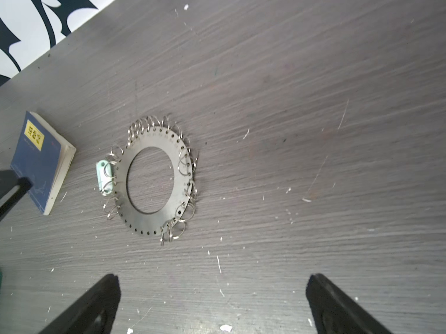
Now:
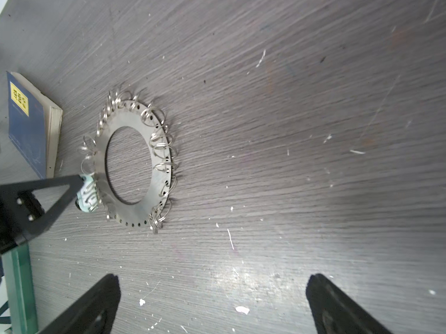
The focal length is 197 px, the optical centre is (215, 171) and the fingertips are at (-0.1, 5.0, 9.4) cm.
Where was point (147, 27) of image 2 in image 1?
[165, 100]
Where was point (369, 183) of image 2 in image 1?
[315, 221]
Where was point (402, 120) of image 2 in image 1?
[331, 182]
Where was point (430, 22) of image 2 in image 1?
[340, 129]
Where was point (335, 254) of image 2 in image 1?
[296, 274]
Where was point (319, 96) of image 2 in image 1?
[283, 162]
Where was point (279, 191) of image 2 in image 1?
[257, 225]
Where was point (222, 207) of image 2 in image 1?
[213, 238]
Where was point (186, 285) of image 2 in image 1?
[177, 309]
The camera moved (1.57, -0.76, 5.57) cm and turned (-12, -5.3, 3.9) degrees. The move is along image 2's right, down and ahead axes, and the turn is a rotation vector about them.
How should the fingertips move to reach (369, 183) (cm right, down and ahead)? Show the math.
In image 1: (315, 221)
Lens distortion: small
Without the rotation = (315, 221) rotated by (12, 5.3, -3.9) degrees = (338, 173)
Shift in x = 338 - 369 = -31 px
Pixels from centre = 338 - 215 = 123 px
Depth = (focal length * move right - pixels from centre * move ahead) / shift = (197 * 1.57 - 123 * 5.57) / (-31) = (309.29 - 685.11) / (-31) = -375.82 / (-31) = 12.1 cm
Right of the camera = (x - centre x) * depth / focal length = (369 - 215) * 12.1 / 197 = 9.5 cm
Down from the camera = (y - centre y) * depth / focal length = (183 - 171) * 12.1 / 197 = 0.7 cm
From the fingertips = (right, down, depth) - fingertips = (9.5, 0.7, 12.1) - (-0.1, 5.0, 9.4) = (9.6, -4.3, 2.7) cm
Between the fingers? no
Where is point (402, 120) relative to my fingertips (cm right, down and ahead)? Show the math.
In image 1: (331, 182)
Lens distortion: small
Without the rotation = (331, 182) rotated by (12, 5.3, -3.9) degrees = (358, 131)
Shift in x = 358 - 402 = -44 px
Pixels from centre = 358 - 215 = 143 px
Depth = (focal length * move right - pixels from centre * move ahead) / shift = (197 * 1.57 - 143 * 5.57) / (-44) = (309.29 - 796.51) / (-44) = -487.22 / (-44) = 11.1 cm
Right of the camera ≈ 10.6 cm
Down from the camera ≈ -2.7 cm
From the fingertips = (right, down, depth) - fingertips = (10.6, -2.7, 11.1) - (-0.1, 5.0, 9.4) = (10.7, -7.7, 1.7) cm
Between the fingers? no
